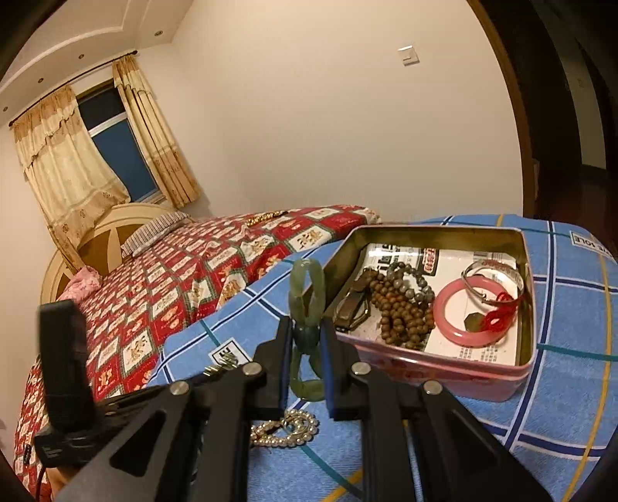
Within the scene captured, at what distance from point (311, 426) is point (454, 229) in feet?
0.74

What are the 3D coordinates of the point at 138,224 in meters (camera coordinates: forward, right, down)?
(1.704, -1.431, -0.345)

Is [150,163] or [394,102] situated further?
[150,163]

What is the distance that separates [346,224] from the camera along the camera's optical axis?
1.612 feet

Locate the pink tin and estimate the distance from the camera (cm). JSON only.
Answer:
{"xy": [444, 371], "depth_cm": 11.6}

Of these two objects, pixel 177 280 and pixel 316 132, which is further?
pixel 316 132

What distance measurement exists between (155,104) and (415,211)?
2.45m

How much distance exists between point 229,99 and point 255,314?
2.04 meters

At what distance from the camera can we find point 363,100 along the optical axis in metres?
1.04

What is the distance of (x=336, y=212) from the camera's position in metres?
0.57

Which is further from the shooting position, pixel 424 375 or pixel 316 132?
pixel 316 132

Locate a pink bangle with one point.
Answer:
[469, 315]

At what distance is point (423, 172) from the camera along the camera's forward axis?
3.595ft

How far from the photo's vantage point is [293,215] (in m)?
0.64

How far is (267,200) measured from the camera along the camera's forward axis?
2160 millimetres

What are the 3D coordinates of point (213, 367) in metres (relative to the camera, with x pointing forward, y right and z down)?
(0.226, -0.095, 0.111)

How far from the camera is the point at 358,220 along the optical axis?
517 millimetres

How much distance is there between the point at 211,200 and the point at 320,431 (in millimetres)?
2415

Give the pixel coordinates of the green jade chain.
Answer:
(306, 305)

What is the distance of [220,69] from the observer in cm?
140.6
